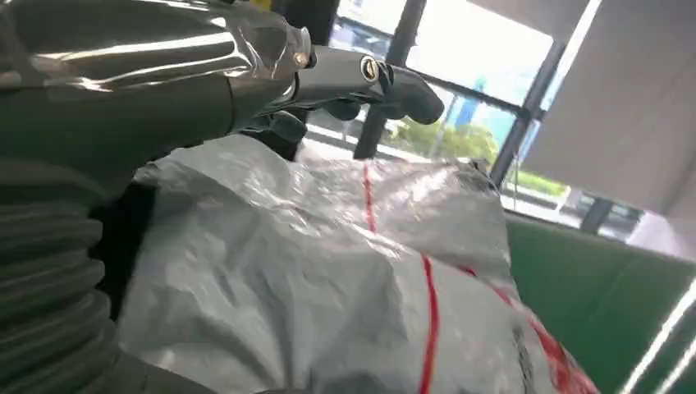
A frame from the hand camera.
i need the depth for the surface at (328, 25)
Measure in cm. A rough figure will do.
About 38 centimeters from the camera.
